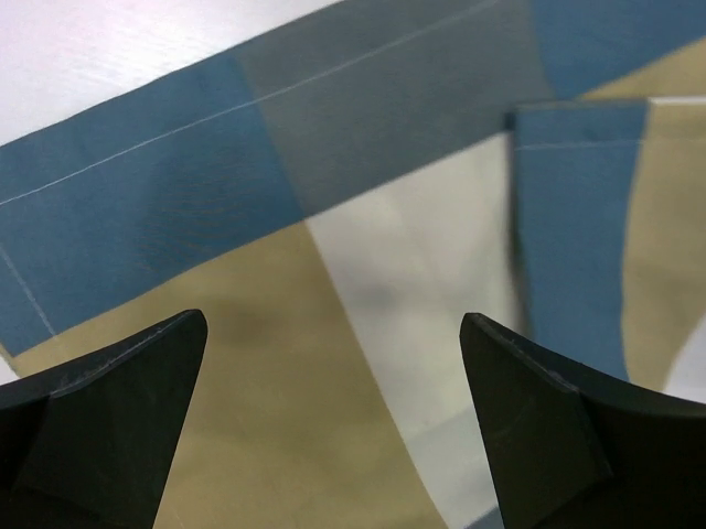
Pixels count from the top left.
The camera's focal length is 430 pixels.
> How far into the scene is the spot at (194, 508), counting from the camera (centimetres)? A rough figure will do. Tell me briefly.
Around 22 cm.
> depth from camera for the spot at (603, 58)
Report lengths in centimetres. A rough figure will do. Tell me briefly.
Estimated at 22 cm.
> Between the spot at (192, 245) and the spot at (255, 413), what's the distance (centimetres)? A rough figure will do. Tell me briefly.
Just about 9 cm.
